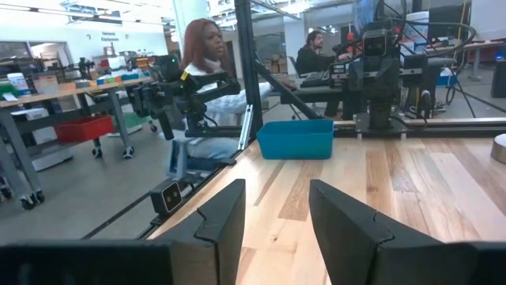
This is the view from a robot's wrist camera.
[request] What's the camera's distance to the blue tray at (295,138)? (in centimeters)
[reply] 60.5
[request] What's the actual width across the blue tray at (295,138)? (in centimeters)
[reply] 17.5
